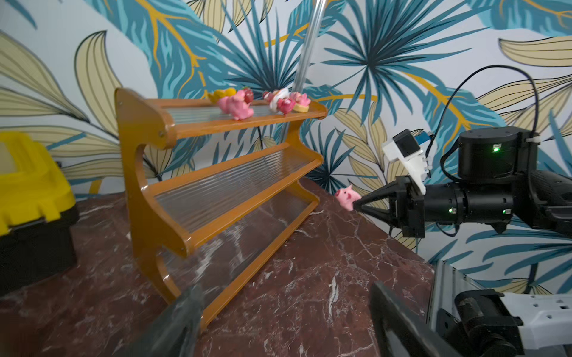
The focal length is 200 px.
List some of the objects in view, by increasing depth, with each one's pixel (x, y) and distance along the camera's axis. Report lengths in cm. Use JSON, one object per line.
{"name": "yellow toy", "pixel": [214, 97], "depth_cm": 30.1}
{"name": "orange shelf rack", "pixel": [180, 215], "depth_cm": 31.0}

